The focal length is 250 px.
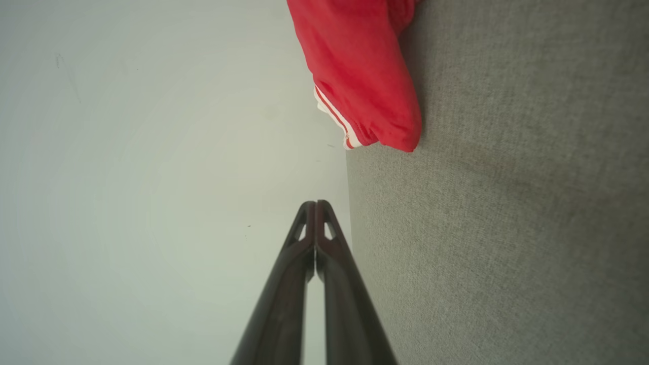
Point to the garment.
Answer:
[360,76]

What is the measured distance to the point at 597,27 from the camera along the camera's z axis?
0.076 m

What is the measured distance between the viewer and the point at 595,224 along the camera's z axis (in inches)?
3.21
